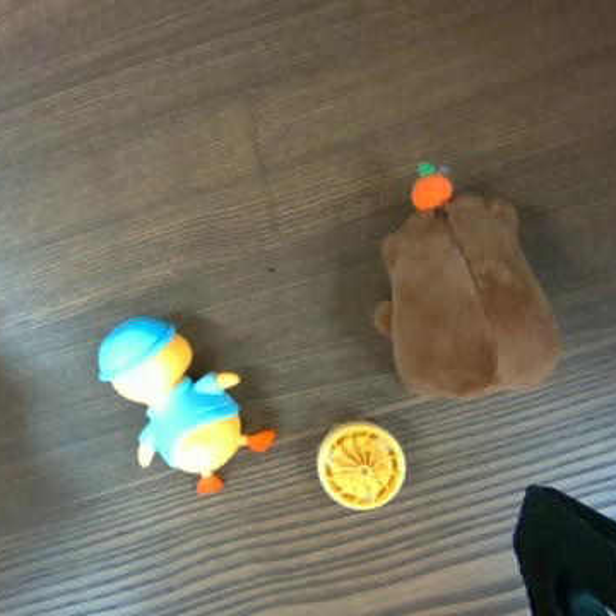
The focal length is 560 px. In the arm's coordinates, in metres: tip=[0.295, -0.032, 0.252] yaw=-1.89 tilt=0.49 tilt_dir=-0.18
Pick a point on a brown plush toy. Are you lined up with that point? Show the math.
Brown plush toy: pixel (466, 319)
Spot straight below the gripper: (278, 383)
Gap right in the image ~ 0.093 m
Gap up in the image ~ 0.038 m
Image right, in the arm's axes = (cos(yaw), sin(yaw)) = (cos(-1.89), sin(-1.89)) = (-0.314, -0.949)
Image up, in the arm's axes = (-sin(yaw), cos(yaw)) = (0.949, -0.314)
Move = gap right * image right + gap up * image up = 0.093 * (-0.314, -0.949) + 0.038 * (0.949, -0.314) = (0.007, -0.100) m
New position = tip + move = (0.295, -0.032) + (0.007, -0.100) = (0.302, -0.132) m
Distance to move = sqrt(0.007**2 + (-0.100)**2) = 0.100 m
Lined up (within 0.02 m)? 0.100 >= 0.02, so no
